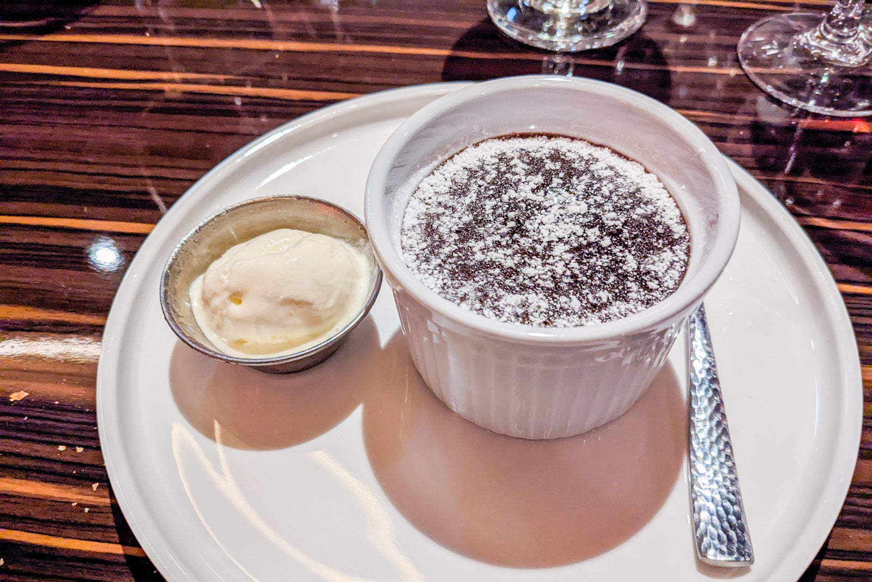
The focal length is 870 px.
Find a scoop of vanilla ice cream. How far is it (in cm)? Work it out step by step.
Pixel: (279, 293)
Edges: (195, 318), (368, 265)
Apparent span = sqrt((368 - 195)**2 + (318 - 265)**2) = 181 px
Real span ~ 5.1 cm
Distance = focal length * real span / apparent span = 870 * 5.1 / 181 = 24.5 cm
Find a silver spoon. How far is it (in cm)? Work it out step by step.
Pixel: (713, 459)
Edges: (700, 305), (726, 564)
Apparent span = sqrt((726 - 700)**2 + (564 - 305)**2) = 260 px
Real span ~ 6.6 cm
Distance = focal length * real span / apparent span = 870 * 6.6 / 260 = 22.1 cm
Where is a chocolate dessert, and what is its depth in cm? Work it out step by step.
Pixel: (544, 233)
Edges: (403, 220), (688, 244)
Apparent span = sqrt((688 - 403)**2 + (244 - 220)**2) = 286 px
Real span ~ 7.8 cm
Distance = focal length * real span / apparent span = 870 * 7.8 / 286 = 23.7 cm
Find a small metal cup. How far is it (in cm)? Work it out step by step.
Pixel: (246, 231)
Edges: (161, 300), (368, 235)
Apparent span = sqrt((368 - 161)**2 + (300 - 235)**2) = 217 px
Real span ~ 6.5 cm
Distance = focal length * real span / apparent span = 870 * 6.5 / 217 = 26.1 cm
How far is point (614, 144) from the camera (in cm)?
25.8
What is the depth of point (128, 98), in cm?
33.9
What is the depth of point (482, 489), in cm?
22.7
